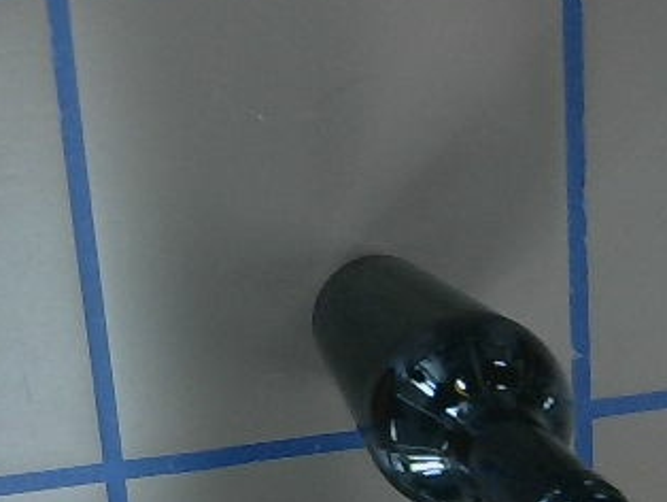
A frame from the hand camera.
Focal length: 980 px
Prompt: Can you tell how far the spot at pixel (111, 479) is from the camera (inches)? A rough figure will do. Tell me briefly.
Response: Along the camera's viewing axis, the spot at pixel (111, 479) is 19in out.

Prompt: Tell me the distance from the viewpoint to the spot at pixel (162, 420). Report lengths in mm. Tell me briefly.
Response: The camera is separated from the spot at pixel (162, 420) by 483mm.

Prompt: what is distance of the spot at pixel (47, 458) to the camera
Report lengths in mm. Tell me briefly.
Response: From where the picture was taken, the spot at pixel (47, 458) is about 476mm away.

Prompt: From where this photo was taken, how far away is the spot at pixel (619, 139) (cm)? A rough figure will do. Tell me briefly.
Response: The spot at pixel (619, 139) is at a depth of 50cm.

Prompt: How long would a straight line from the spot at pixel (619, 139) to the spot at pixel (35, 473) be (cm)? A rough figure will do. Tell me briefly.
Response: Going straight from the spot at pixel (619, 139) to the spot at pixel (35, 473) covers 33cm.

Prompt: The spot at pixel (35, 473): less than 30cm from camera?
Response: no

